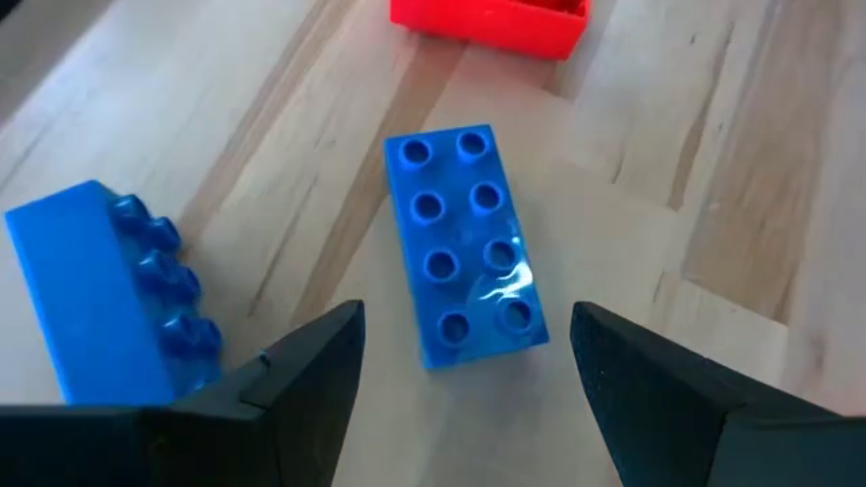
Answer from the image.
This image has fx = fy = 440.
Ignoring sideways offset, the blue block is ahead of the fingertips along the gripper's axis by 1 cm.
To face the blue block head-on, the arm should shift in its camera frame up.
